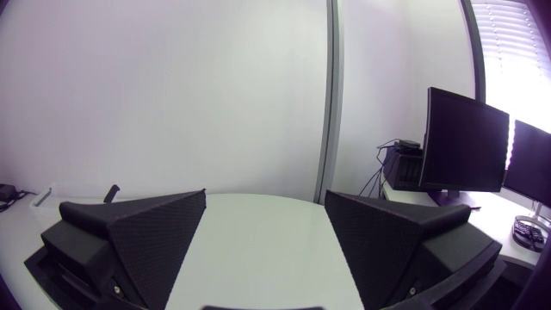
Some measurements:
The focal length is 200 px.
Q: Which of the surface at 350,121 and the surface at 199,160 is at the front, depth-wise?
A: surface at 199,160
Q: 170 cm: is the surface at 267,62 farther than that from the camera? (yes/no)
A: No
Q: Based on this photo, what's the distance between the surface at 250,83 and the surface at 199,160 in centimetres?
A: 37.8
